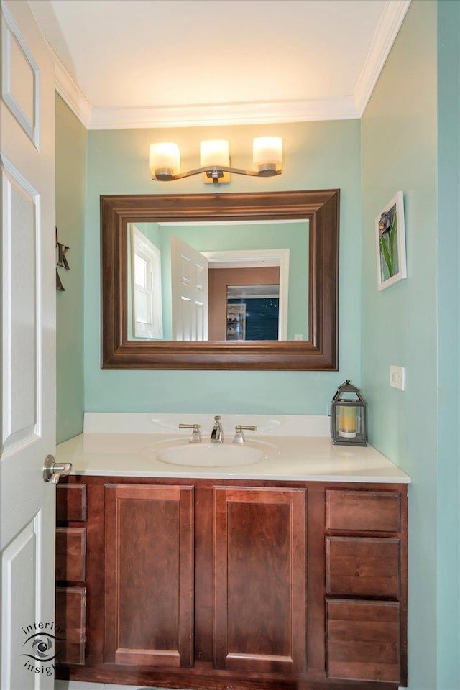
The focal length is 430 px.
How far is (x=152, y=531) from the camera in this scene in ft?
5.23

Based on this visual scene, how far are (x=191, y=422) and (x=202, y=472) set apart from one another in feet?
2.02

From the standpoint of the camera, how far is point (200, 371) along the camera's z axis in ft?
7.23

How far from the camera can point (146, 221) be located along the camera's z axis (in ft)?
7.33

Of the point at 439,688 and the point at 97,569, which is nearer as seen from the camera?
the point at 439,688

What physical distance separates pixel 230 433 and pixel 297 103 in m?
1.65

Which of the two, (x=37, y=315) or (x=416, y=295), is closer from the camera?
(x=37, y=315)

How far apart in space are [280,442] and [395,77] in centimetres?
155

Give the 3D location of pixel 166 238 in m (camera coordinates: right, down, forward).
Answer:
(-0.33, -0.54, 2.23)

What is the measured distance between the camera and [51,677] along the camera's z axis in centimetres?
115

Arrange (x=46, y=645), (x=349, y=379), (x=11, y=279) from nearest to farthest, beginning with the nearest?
(x=11, y=279), (x=46, y=645), (x=349, y=379)

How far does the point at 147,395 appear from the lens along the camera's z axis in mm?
2225

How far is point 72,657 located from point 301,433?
1.30 m

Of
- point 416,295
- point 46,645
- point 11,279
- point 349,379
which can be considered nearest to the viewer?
point 11,279

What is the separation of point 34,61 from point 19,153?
0.27m

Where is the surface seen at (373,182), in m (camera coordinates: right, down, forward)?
(0.64, -0.72, 1.92)

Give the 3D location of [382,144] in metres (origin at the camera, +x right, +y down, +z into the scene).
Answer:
(0.63, -0.82, 1.78)

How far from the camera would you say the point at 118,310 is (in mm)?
2219

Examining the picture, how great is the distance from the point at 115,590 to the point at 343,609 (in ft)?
2.71

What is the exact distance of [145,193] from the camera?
87.8 inches

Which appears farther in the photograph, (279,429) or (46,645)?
(279,429)

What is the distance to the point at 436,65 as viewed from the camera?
126cm

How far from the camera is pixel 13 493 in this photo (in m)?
0.91
